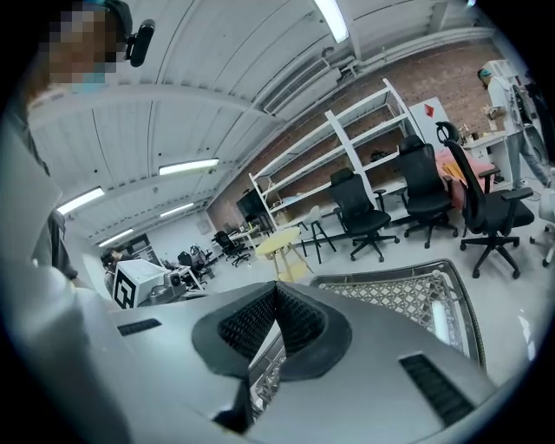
Q1. Estimate how far from the lens the spot at pixel (356,151) is. In m, please. Digits only.
A1. 1.95

Q2. depth from camera for the spot at pixel (213,216)
In m, please. Digits only.
A2. 5.98

Q3. The spot at pixel (319,240) or the spot at pixel (201,229), which one's closer?
A3. spot at pixel (319,240)

Q4. In this picture, how far from the camera is the spot at pixel (188,144) in m? Digits only.
A4. 1.95

Q5. How far away does the spot at pixel (285,130) sit from the point where this was shot in m? Digits only.
A5. 2.54

Q6. What's the 3D distance the spot at pixel (319,240) to the spot at pixel (356,151) in m? Digits only.
A6. 1.80

